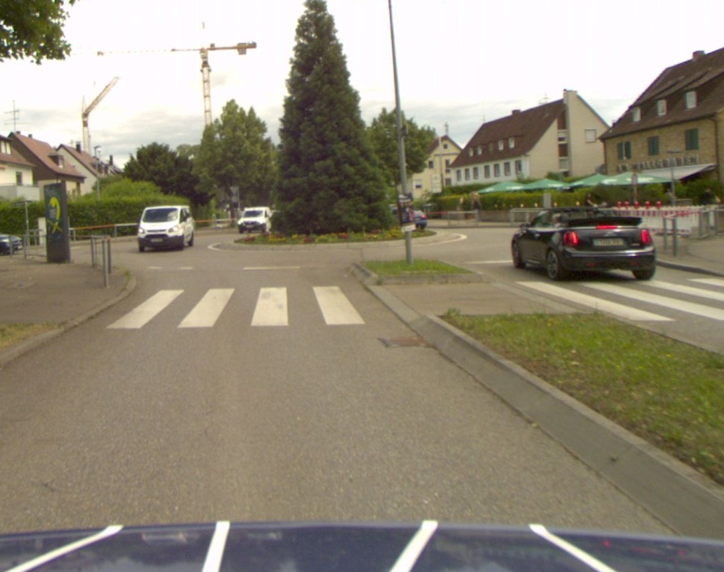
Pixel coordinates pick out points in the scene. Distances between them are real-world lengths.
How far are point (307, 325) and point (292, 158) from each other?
20216mm

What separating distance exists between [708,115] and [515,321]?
42432 mm

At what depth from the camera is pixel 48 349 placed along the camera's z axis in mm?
7114

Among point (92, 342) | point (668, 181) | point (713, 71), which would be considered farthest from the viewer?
point (713, 71)

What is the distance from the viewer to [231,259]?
20411 mm

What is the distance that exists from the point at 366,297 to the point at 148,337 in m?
4.60

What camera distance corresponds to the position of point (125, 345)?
753cm

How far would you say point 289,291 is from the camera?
12.3 m

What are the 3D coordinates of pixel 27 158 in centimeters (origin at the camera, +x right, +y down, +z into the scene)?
(-2907, -1084, 4729)

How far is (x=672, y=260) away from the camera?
53.0 ft

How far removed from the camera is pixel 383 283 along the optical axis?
12.4 metres

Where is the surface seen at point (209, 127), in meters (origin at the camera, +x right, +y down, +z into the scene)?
(-13.83, -14.03, 51.81)

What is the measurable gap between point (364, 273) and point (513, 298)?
360 centimetres

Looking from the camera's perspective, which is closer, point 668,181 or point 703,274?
point 703,274

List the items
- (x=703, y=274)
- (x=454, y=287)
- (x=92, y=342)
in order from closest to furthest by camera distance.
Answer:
(x=92, y=342) → (x=454, y=287) → (x=703, y=274)

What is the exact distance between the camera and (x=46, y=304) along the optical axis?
10330 mm

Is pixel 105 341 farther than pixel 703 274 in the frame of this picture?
No

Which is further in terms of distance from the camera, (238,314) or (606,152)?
(606,152)

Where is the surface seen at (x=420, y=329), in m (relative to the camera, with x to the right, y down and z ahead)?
(0.59, 0.51, 7.97)

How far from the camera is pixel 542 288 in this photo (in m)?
12.7

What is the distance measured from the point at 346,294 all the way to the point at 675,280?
21.1ft

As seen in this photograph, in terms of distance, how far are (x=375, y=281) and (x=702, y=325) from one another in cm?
522

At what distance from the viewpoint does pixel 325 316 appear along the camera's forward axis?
30.9 feet
